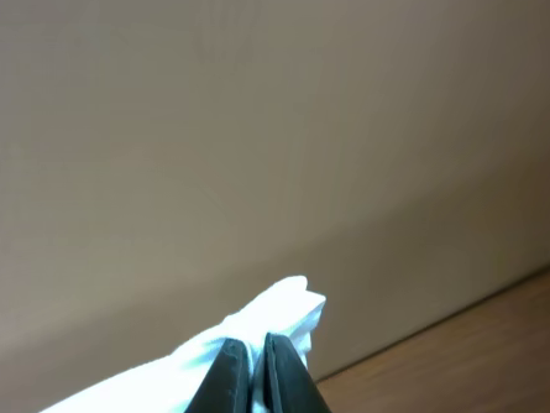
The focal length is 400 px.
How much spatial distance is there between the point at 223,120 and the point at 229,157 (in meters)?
0.029

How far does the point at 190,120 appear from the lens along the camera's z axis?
25.9 centimetres

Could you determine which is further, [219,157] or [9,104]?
[219,157]

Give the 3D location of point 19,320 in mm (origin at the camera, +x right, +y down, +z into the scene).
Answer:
(-204, 91, 313)

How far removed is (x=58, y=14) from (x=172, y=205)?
14.0 cm

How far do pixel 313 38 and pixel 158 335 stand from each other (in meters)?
0.293

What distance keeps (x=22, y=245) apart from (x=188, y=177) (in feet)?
0.409

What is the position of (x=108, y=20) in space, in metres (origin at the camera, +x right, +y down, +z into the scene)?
(-0.089, -0.099, 0.209)

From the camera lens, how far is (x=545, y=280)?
553mm

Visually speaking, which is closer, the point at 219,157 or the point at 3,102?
the point at 3,102

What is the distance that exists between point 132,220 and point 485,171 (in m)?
0.323

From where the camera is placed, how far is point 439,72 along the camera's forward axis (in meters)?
0.299

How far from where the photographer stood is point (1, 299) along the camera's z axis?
29.5 centimetres

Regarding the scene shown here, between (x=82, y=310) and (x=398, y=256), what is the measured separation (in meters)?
0.308

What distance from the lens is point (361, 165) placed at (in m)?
0.331

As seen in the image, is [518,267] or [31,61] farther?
[518,267]

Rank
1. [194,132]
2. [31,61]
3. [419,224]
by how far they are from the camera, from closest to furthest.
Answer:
[31,61]
[194,132]
[419,224]

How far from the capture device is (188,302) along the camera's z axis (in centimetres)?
36.2

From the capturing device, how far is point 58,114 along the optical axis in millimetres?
230

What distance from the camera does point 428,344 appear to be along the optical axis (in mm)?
541

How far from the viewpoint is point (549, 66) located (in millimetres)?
332

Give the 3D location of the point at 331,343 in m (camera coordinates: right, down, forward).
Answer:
(0.068, 0.165, 0.487)

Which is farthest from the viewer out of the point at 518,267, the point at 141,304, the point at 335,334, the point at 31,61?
the point at 518,267
